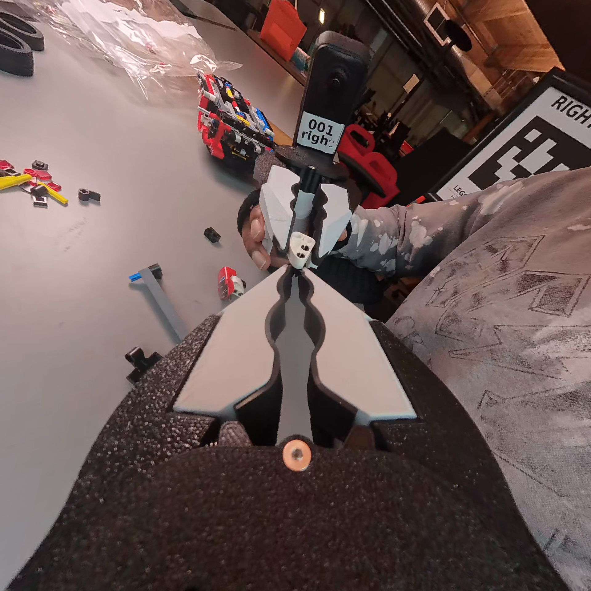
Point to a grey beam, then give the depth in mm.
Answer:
[160, 300], 197 mm

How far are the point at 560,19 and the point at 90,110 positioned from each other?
467.5 cm

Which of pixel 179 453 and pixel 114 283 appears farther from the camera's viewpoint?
pixel 114 283

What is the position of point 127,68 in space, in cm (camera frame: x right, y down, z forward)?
(-23.7, -32.0, 35.0)

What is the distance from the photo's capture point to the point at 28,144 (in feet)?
0.726

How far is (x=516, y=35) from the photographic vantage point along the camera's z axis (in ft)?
13.177

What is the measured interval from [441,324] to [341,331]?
0.243m

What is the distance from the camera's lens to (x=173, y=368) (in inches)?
2.95

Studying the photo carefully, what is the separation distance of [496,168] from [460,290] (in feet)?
1.588

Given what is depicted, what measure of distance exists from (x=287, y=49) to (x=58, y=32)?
254.2cm

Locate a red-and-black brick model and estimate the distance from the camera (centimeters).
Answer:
(233, 127), 35.2 centimeters

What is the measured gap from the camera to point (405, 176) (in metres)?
1.156

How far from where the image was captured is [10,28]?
0.915 ft

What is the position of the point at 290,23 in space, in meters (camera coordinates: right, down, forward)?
(-0.042, -2.231, 2.034)

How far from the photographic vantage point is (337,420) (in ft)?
0.229

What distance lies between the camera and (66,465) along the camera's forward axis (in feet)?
0.417

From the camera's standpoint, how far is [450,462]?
2.14 inches

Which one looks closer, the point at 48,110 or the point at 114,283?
the point at 114,283

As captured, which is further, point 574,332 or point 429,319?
point 429,319

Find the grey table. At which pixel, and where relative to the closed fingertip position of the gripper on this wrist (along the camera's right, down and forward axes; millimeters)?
[95,256], offset (-160, -17, 46)
